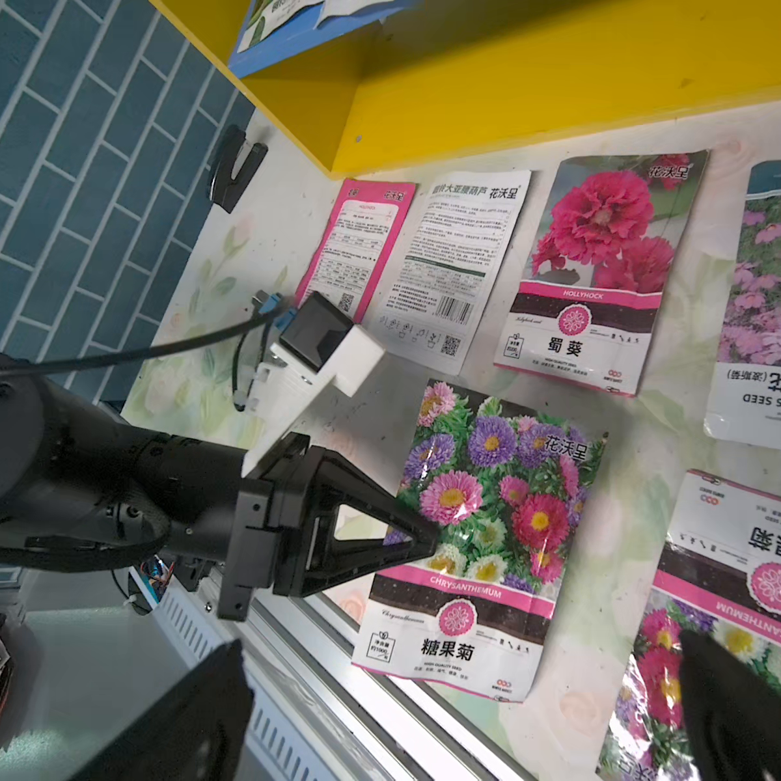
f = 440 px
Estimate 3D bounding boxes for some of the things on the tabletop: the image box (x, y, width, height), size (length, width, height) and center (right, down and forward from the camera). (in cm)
1. flower seed packet: [352, 381, 253, 321], [15.9, 8.7, 9.6], [6.0, 9.1, 25.7] cm

